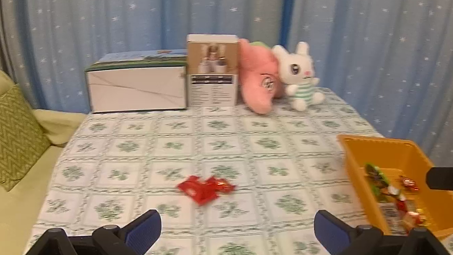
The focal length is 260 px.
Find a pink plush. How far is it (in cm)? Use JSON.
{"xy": [258, 63], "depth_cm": 66.7}
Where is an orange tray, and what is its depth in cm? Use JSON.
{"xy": [396, 158], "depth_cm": 49.9}
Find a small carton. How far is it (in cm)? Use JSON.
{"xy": [213, 54], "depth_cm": 61.3}
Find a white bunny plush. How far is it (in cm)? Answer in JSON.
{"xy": [296, 71], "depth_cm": 64.8}
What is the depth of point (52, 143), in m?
1.037
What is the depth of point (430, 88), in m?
0.878
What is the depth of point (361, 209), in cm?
40.8
